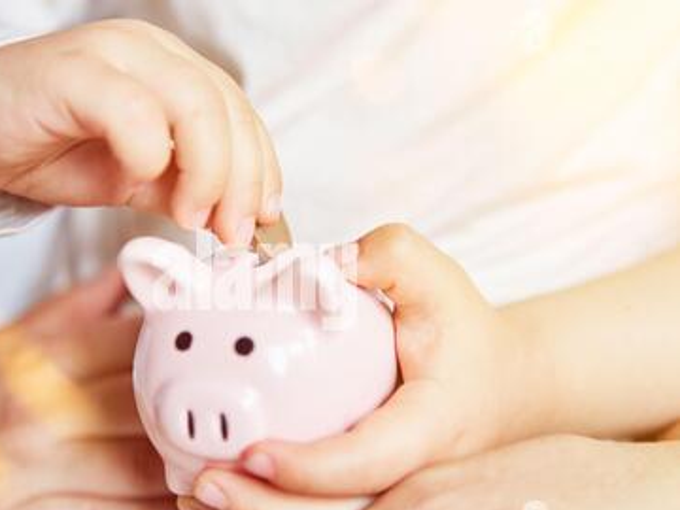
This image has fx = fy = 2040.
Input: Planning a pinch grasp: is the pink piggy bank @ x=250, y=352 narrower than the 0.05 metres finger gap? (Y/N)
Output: N
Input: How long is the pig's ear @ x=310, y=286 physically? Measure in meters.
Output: about 0.028 metres
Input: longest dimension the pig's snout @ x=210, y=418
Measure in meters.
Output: about 0.031 metres
